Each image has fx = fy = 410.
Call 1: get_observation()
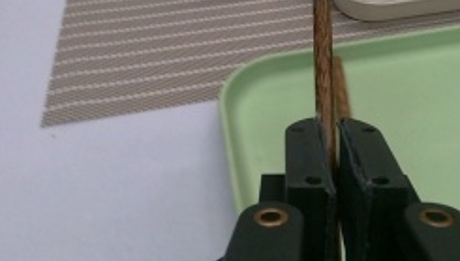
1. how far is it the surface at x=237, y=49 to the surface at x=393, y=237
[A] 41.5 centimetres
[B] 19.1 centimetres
B
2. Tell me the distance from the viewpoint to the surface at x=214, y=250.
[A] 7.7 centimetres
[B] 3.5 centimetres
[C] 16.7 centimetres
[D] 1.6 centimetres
C
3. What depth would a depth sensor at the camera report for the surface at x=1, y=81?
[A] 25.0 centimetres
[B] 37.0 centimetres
A
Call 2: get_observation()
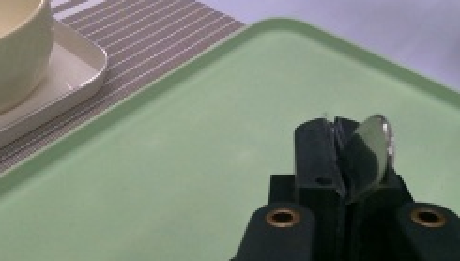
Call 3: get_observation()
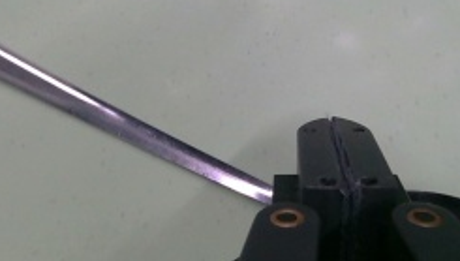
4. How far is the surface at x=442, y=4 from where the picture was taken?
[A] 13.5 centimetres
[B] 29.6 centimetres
A
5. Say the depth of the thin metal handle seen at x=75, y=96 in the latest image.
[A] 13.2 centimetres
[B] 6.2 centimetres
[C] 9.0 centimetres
A
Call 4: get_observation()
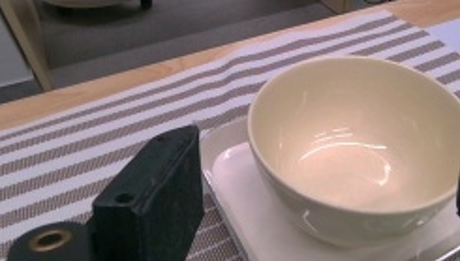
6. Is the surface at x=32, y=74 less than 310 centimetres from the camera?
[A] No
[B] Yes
B
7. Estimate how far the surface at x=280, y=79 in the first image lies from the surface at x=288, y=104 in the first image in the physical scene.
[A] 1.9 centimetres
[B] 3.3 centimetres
A
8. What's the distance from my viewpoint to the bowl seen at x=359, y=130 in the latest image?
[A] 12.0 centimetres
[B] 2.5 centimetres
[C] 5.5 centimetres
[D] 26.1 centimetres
D
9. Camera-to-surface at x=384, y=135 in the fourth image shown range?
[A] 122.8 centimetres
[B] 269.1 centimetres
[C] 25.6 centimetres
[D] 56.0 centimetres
C
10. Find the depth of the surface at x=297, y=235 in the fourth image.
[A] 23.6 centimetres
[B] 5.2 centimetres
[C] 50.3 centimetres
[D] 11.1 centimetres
A
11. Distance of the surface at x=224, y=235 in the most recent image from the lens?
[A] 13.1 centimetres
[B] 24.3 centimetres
B
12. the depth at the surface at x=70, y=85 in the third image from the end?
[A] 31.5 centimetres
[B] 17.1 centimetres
A
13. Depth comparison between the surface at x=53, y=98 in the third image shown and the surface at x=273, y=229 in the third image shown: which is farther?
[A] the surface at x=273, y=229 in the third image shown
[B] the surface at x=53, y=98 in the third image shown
B
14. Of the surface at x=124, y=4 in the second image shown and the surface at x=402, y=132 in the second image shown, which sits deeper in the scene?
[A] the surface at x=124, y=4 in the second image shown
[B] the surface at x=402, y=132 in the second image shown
A
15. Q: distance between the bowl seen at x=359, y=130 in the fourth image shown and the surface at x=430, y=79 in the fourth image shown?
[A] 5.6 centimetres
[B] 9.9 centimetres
A
